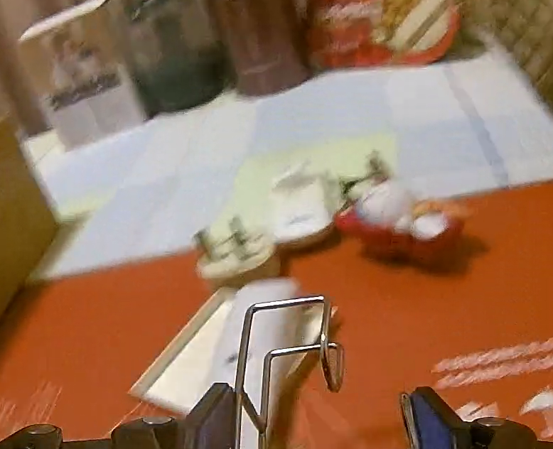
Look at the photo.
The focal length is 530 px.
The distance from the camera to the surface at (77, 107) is 28 inches.
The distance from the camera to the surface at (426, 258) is 12 inches.
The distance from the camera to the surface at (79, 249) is 18 inches.
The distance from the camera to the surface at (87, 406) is 12 inches.
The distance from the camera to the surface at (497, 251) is 12 inches.
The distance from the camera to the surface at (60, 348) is 14 inches.
